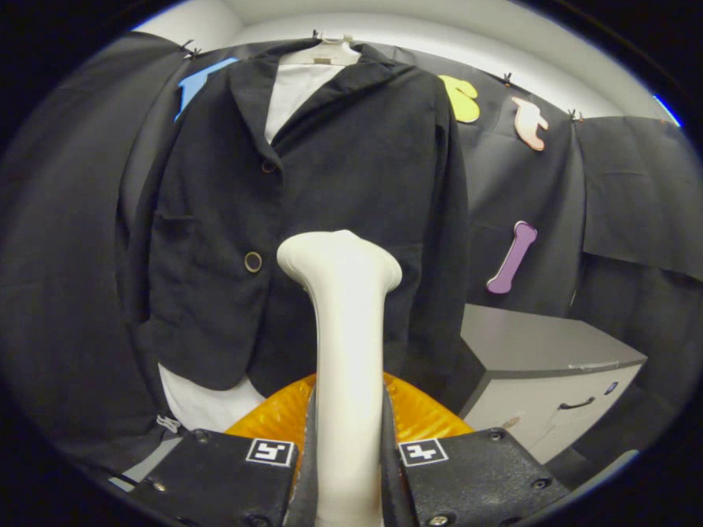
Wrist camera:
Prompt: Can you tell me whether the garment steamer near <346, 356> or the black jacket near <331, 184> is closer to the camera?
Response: The garment steamer

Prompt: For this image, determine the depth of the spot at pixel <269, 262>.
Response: 26.4 centimeters

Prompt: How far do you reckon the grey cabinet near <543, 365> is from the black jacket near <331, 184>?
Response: 38.4 centimeters

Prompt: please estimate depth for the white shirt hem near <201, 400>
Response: 25.9 centimeters

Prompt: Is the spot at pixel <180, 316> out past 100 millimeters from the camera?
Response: Yep

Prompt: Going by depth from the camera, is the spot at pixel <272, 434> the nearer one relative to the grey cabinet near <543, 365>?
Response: Yep

